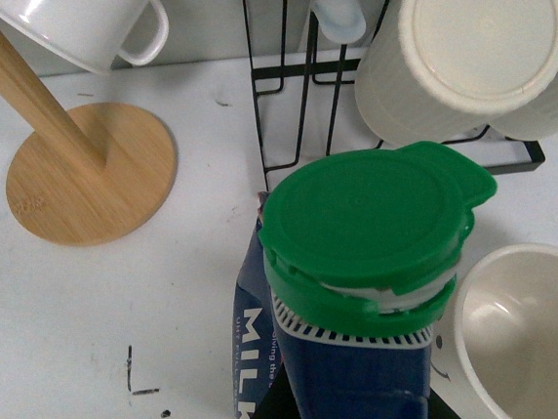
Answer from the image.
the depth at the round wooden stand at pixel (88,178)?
Approx. 29.8 centimetres.

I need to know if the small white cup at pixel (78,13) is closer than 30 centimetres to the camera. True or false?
True.

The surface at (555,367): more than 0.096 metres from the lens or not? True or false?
True.

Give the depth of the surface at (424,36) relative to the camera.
Approx. 16.0 centimetres.

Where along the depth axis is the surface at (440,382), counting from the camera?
Approx. 18.6 centimetres.

